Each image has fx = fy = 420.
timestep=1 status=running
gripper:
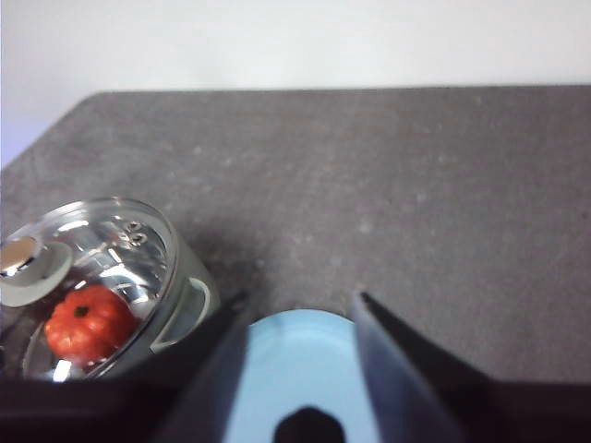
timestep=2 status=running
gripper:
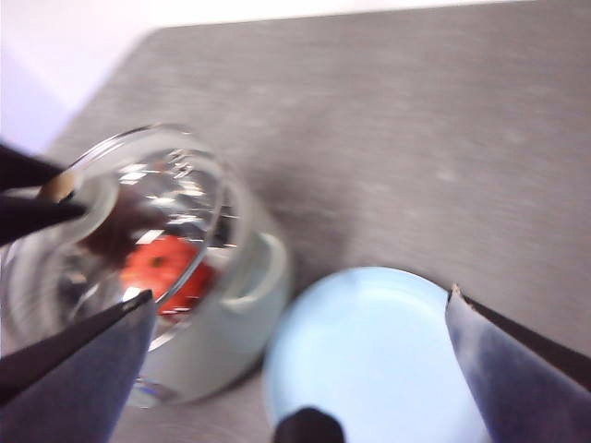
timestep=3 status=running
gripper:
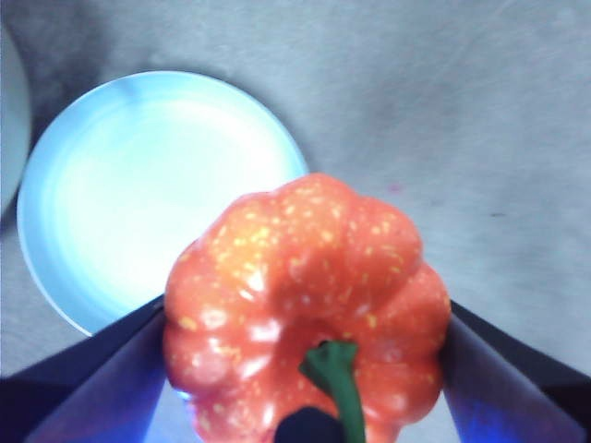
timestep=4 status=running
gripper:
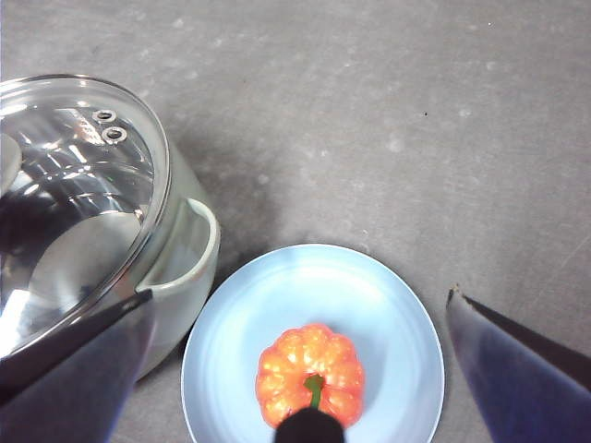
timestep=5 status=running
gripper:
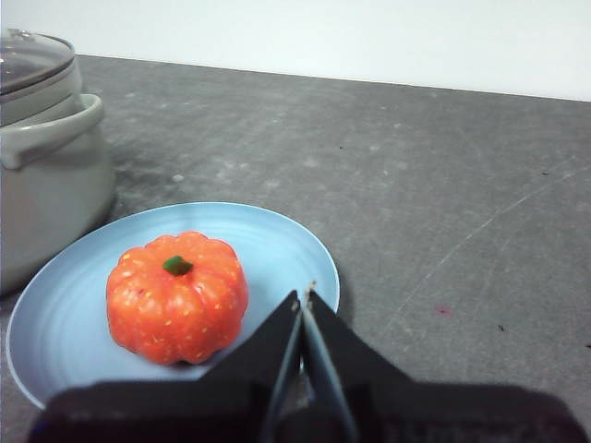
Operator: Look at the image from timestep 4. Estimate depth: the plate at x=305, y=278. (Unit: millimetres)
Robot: 372mm
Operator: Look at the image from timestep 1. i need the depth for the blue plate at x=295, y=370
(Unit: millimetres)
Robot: 432mm
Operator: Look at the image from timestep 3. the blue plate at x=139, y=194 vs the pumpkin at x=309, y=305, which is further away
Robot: the blue plate
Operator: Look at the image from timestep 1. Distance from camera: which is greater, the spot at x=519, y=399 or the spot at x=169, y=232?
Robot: the spot at x=169, y=232
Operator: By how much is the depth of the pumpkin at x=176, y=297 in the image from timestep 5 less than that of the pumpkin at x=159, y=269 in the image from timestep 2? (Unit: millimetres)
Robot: 188mm
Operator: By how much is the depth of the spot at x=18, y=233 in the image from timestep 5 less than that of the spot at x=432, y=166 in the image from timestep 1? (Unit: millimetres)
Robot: 325mm
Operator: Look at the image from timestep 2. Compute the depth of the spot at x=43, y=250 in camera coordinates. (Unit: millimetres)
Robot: 409mm
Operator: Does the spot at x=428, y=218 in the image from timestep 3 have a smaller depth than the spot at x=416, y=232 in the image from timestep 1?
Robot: yes
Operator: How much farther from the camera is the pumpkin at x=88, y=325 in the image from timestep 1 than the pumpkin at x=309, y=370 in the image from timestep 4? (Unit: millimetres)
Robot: 118mm
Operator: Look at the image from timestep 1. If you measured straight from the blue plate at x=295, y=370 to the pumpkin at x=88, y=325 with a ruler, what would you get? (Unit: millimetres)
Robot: 208mm
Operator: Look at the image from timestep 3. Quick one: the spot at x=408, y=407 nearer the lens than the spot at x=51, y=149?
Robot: yes
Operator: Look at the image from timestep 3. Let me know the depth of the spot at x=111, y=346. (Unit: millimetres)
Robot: 95mm
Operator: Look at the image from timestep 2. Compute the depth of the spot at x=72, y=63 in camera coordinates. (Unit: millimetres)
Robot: 918mm
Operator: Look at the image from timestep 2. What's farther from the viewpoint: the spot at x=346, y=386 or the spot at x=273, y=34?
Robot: the spot at x=273, y=34
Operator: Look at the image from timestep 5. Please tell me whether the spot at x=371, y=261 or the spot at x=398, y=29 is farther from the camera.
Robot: the spot at x=398, y=29
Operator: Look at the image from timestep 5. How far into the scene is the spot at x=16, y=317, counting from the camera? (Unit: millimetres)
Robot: 248mm
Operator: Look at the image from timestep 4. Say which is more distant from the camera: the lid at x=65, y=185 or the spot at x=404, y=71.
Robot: the spot at x=404, y=71
